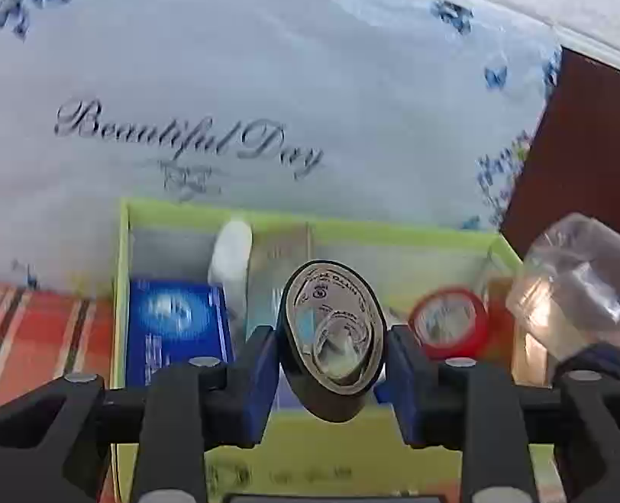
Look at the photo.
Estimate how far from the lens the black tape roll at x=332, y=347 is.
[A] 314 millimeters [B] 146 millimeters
[B] 146 millimeters
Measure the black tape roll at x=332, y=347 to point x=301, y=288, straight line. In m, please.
0.018 meters
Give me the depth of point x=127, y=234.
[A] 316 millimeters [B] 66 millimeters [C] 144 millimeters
[A] 316 millimeters
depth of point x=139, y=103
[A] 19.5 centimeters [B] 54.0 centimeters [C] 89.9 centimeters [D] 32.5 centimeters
[D] 32.5 centimeters
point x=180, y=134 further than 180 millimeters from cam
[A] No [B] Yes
[B] Yes
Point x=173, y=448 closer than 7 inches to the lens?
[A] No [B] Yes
[B] Yes
